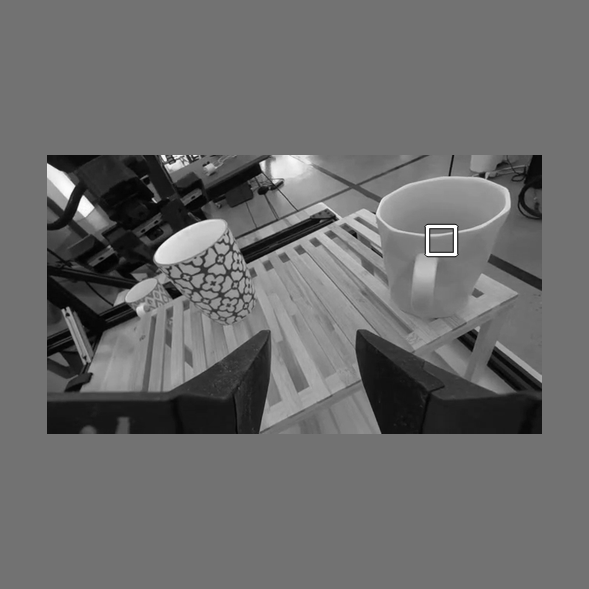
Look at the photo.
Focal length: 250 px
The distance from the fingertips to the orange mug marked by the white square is 119 millimeters.
